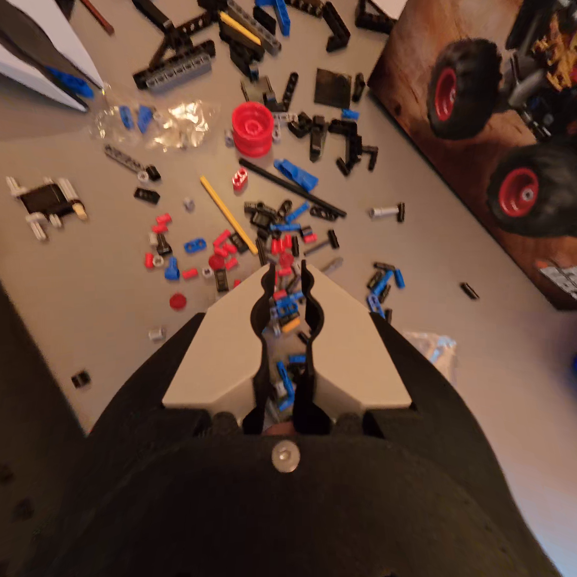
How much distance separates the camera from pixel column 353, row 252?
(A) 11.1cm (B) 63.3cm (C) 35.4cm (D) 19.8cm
D
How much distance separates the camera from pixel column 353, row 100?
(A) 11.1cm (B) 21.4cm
B
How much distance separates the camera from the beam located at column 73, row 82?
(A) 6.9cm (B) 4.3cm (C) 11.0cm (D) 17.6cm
D
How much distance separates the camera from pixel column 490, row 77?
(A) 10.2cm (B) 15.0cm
B
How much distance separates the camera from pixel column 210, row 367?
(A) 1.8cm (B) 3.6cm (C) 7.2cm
C
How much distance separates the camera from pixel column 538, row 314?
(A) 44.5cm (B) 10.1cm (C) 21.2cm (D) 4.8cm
C
